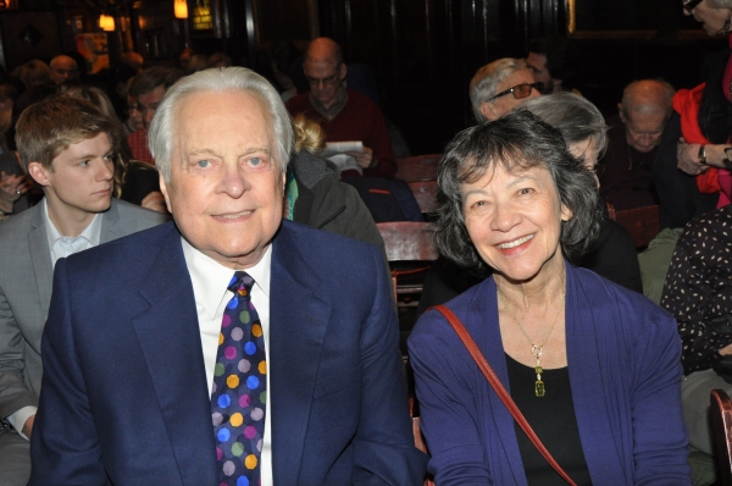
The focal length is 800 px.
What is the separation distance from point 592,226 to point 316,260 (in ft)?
2.57

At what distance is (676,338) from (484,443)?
0.54 m

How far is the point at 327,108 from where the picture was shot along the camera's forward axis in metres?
5.78

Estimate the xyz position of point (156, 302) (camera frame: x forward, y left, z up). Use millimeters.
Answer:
(1831, 482, -136)

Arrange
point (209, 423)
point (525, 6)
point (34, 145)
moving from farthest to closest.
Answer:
1. point (525, 6)
2. point (34, 145)
3. point (209, 423)

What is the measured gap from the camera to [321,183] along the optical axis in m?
3.00

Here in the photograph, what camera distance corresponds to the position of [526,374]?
2031mm

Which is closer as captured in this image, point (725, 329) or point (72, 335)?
point (72, 335)

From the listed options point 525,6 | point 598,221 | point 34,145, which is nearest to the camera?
point 598,221

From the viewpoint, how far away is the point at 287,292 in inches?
75.4

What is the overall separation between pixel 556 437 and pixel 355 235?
50.8 inches

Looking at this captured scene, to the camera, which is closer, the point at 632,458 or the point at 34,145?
the point at 632,458

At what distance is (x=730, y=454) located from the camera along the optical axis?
1803 millimetres

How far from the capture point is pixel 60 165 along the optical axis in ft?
9.34

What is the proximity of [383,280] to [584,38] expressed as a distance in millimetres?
4682

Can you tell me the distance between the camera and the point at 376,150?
5555mm

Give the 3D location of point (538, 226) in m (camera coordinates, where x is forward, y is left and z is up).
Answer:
(2.00, -0.43, 0.04)

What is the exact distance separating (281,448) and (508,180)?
2.81 feet

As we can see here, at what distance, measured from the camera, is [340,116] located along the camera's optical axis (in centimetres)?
574

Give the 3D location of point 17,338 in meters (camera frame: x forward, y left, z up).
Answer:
(2.67, 1.17, -0.32)

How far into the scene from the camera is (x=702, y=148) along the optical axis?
12.3 ft

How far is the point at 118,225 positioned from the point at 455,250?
4.29 feet

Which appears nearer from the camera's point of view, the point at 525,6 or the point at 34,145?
the point at 34,145
